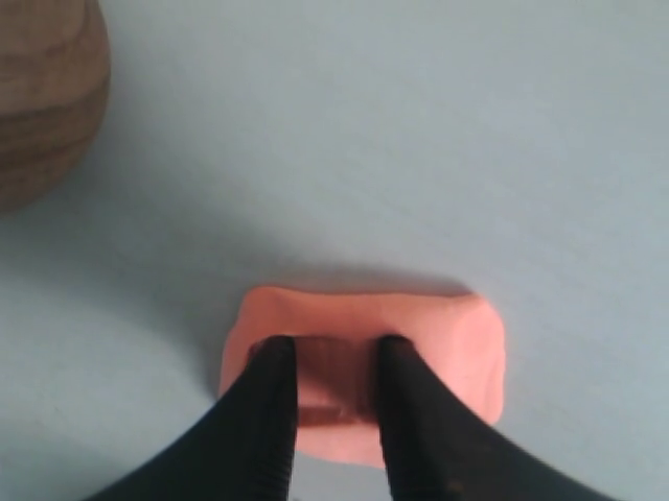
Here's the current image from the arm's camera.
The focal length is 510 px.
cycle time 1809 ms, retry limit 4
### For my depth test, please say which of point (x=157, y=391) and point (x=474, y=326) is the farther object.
Point (x=157, y=391) is more distant.

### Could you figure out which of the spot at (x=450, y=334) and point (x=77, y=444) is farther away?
Farther: point (x=77, y=444)

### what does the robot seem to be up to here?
It looks like the gripper is picking up or setting down a small pinkish-orange item.

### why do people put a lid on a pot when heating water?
A lid keeps the heat in, so the water boils sooner.

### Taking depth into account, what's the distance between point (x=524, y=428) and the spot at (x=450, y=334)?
About 4.2 cm, straight-line.

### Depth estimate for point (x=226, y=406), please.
It's about 8.5 cm away.

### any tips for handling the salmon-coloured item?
grip gently, it looks soft

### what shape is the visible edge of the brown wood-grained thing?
rounded, a smooth curve

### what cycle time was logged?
The logged cycle time was 1809 ms.

